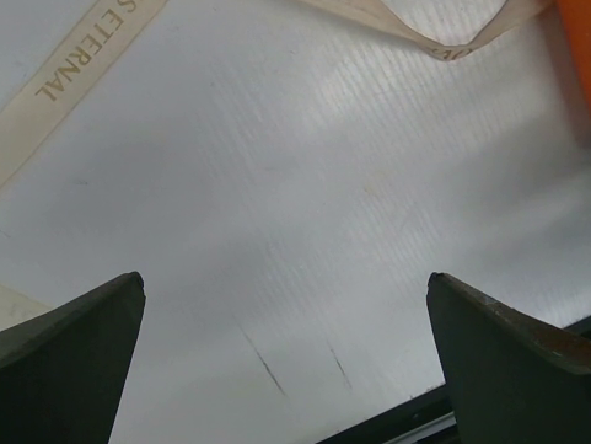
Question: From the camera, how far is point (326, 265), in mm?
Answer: About 286 millimeters.

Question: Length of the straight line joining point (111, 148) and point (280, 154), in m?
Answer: About 0.093 meters.

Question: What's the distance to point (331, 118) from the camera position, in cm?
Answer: About 26.3 centimeters.

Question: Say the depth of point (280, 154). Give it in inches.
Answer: About 10.5 inches.

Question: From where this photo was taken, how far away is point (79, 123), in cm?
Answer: About 26.0 centimeters.

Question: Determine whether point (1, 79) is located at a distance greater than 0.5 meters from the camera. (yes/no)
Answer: No.

